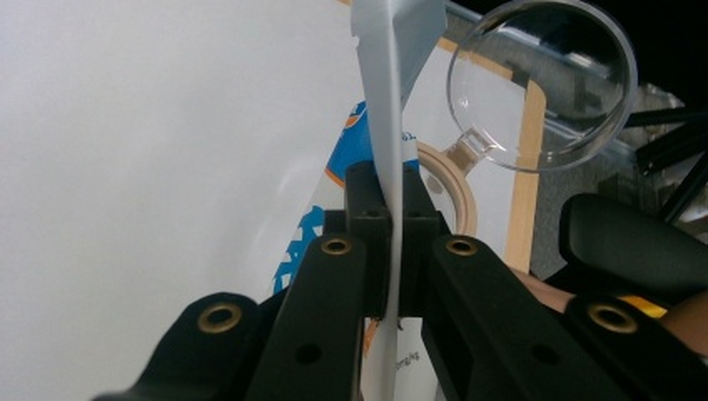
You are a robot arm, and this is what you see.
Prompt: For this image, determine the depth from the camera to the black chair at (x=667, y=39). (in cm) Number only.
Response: 110.8

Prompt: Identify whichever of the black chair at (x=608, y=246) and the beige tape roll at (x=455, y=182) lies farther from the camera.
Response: black chair

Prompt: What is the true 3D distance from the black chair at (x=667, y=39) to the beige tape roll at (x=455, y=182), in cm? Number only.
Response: 137.1

